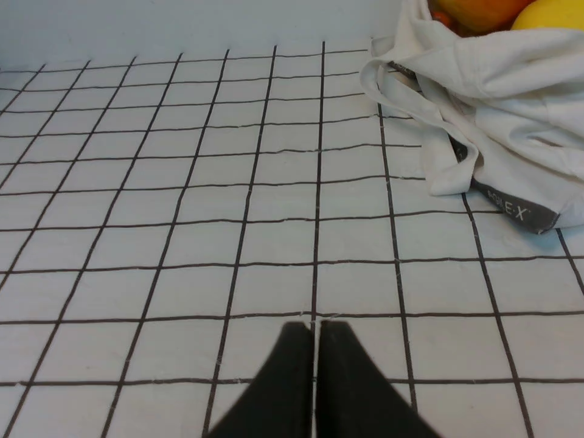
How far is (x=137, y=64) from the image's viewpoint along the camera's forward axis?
0.559m

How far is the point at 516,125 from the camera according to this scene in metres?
0.352

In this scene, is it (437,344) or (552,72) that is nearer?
(437,344)

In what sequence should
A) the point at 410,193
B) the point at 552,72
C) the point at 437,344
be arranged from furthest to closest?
the point at 410,193 → the point at 552,72 → the point at 437,344

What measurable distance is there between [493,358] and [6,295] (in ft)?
0.907

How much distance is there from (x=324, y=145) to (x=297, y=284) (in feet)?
0.467

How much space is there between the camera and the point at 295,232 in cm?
34.8

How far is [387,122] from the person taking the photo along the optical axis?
433 millimetres

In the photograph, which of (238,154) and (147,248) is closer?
(147,248)

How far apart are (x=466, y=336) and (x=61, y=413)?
0.202m

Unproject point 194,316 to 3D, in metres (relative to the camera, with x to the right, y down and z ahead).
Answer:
(-0.054, 0.054, 0.305)

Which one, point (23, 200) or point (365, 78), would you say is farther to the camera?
point (365, 78)

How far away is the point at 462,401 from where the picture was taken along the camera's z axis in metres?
0.251

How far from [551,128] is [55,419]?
1.081 feet

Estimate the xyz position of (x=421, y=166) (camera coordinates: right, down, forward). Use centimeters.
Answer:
(9.1, -3.7, 38.6)

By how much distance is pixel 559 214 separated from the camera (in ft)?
0.983

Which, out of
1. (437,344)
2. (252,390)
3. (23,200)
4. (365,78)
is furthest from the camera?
(365,78)

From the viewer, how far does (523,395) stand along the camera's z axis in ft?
0.820

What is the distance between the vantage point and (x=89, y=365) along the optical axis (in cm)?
28.7

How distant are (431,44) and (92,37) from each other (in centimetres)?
35.0

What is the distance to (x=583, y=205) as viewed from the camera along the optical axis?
1.033 ft

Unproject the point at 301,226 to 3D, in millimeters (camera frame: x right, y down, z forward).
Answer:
(6, 5, 352)
